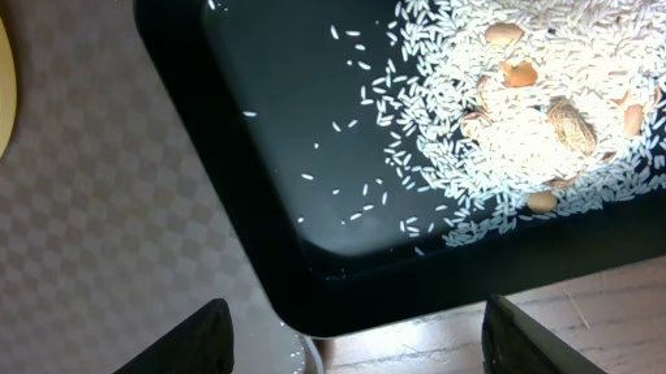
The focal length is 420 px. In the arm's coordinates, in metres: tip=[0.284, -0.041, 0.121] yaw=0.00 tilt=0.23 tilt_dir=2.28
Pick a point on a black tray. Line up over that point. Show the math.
Black tray: at (246, 57)
Going straight down, the gripper lands at: (387, 182)
Offset right in the image ≈ -0.073 m
Offset up in the image ≈ 0.062 m
Image right, in the arm's axes = (cos(yaw), sin(yaw)) = (cos(0.00), sin(0.00)) = (1.000, 0.000)
Image up, in the arm's axes = (-sin(yaw), cos(yaw)) = (0.000, 1.000)
Move = offset right * image right + offset up * image up = -0.073 * (1.000, 0.000) + 0.062 * (0.000, 1.000) = (-0.073, 0.062) m
New position = tip + move = (0.284, -0.041) + (-0.073, 0.062) = (0.211, 0.021) m
Length of the move = sqrt((-0.073)^2 + 0.062^2) = 0.096 m
Lined up before moving (within 0.02 m)? 0.096 >= 0.02, so no
